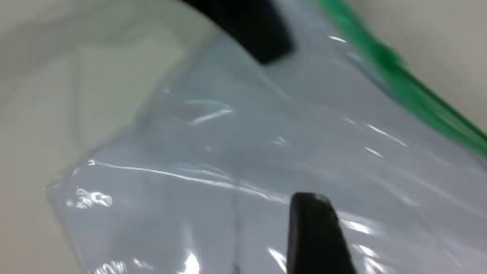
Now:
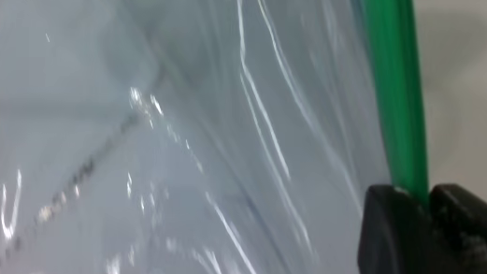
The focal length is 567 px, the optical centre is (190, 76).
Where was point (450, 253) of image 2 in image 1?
on the gripper
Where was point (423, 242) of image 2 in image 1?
on the gripper
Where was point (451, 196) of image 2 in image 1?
on the gripper
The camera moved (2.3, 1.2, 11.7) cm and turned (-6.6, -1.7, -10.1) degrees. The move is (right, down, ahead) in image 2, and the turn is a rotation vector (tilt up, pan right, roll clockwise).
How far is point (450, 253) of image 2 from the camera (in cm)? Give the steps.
Same point in image 1: it moves with the camera, so can't triangulate
Estimated depth: about 9.8 cm
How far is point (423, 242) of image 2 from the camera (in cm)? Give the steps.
Same point in image 1: it moves with the camera, so can't triangulate
Estimated depth: about 10.0 cm
